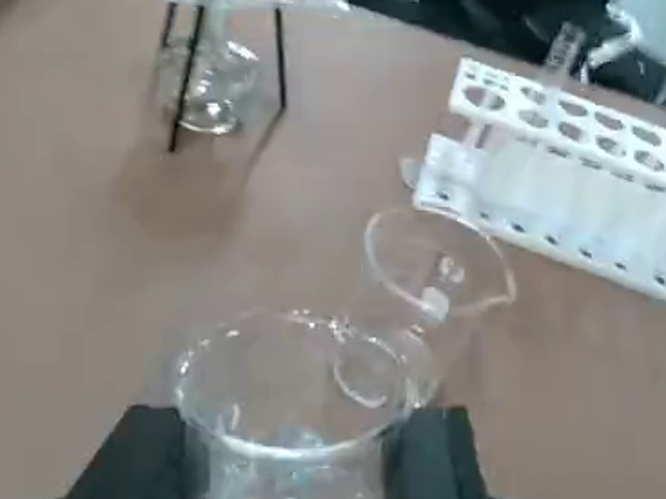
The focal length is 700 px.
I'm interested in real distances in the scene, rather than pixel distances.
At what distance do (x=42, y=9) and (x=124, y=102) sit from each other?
0.152 m

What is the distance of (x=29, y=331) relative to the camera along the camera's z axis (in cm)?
39.2

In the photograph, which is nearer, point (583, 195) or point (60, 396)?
point (60, 396)

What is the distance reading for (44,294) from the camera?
16.16 inches

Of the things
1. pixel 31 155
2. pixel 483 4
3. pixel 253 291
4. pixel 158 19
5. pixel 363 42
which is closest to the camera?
pixel 253 291

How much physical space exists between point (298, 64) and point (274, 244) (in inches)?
9.43

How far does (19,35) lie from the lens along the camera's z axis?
1.917 ft

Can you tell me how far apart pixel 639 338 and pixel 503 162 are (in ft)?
0.519

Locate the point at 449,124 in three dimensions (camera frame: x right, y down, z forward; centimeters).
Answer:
(10.5, -11.4, 63.2)

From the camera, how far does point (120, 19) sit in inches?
24.99

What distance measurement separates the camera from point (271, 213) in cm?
50.1

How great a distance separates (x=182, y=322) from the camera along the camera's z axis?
16.49 inches

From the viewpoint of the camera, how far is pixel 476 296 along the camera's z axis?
488 mm

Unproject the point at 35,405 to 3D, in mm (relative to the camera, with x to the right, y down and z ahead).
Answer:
(-152, 80, 363)

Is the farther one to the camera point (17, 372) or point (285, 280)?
point (285, 280)

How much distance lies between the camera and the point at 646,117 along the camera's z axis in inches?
28.72

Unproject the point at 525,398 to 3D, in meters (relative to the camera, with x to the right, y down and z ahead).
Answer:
(0.118, 0.091, 0.436)

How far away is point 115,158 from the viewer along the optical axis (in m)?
0.505

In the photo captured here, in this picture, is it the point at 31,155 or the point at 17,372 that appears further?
the point at 31,155

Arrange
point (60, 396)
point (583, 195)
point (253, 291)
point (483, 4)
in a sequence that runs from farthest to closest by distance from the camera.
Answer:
1. point (483, 4)
2. point (583, 195)
3. point (253, 291)
4. point (60, 396)

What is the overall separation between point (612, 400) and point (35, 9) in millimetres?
567

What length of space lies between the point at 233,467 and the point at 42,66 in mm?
516

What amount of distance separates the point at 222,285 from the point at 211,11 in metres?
0.191
